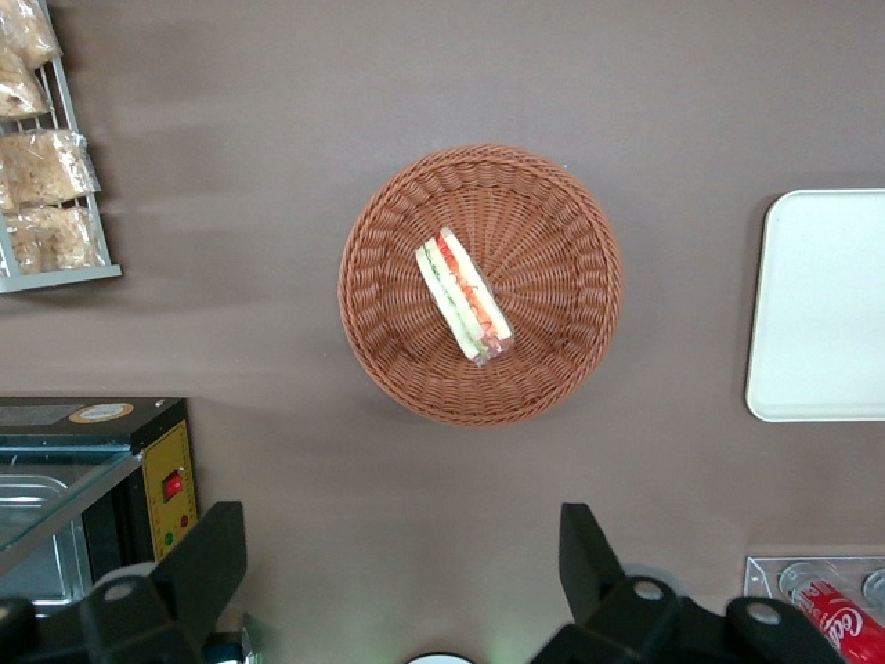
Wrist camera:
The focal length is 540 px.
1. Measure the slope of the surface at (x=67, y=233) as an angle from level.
18°
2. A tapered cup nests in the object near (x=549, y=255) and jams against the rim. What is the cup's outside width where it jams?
27.5 cm
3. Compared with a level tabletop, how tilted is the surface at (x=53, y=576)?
2°
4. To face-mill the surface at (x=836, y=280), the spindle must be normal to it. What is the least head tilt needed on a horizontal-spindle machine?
90°
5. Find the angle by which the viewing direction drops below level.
78°
